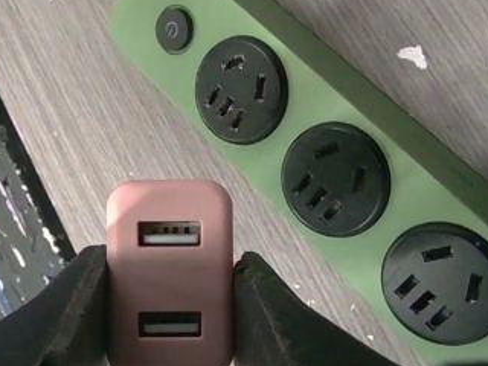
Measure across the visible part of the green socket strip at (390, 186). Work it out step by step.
Physical size ≈ 5.1 cm
Edge pixels: (328, 259), (432, 137)
Size in pixels = √((432 - 328)² + (259 - 137)²) = 160 px
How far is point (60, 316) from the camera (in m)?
0.096
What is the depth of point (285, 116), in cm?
21.7
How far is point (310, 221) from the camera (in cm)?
21.4
